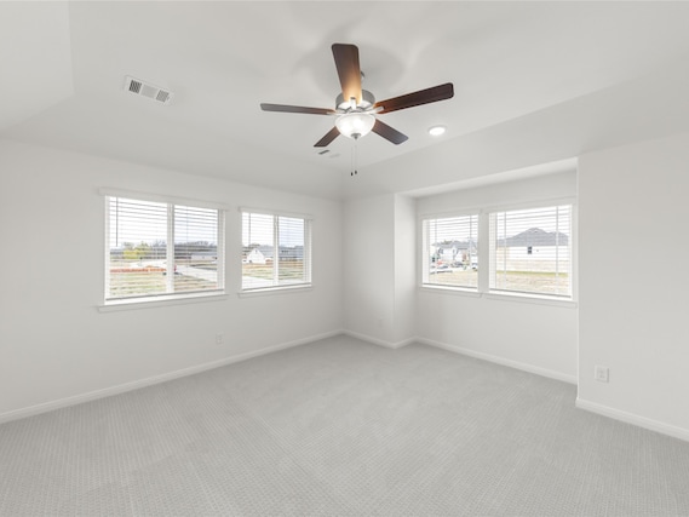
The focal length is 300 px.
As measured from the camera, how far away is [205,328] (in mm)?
3705

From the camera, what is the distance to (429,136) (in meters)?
3.05

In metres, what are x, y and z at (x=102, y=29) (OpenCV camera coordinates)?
(-1.34, -1.27, 1.64)

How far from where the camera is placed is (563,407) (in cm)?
282

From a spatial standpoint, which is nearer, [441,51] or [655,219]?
[441,51]

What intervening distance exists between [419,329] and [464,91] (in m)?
3.57

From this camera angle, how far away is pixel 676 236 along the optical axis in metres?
2.41

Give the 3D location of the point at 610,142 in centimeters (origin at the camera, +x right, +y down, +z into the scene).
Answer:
(228, -100, 260)

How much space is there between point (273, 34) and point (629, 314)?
346cm

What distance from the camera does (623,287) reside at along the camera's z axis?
2.64m

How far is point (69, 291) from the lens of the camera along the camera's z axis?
281 cm

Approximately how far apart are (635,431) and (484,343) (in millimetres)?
1717

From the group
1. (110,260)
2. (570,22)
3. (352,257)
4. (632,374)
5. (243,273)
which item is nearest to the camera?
(570,22)

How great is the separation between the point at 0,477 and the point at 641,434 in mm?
4601

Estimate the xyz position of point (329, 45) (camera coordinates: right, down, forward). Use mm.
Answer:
(-87, -1251, 1759)

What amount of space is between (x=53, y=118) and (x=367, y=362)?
3981 millimetres

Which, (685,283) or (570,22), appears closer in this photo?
(570,22)

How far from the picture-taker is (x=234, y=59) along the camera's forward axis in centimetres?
189

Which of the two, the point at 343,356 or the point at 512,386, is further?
the point at 343,356

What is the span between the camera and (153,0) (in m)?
1.46

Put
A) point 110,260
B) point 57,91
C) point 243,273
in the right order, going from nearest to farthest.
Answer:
point 57,91 < point 110,260 < point 243,273

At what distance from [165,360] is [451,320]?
377 centimetres

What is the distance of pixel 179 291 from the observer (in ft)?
11.8
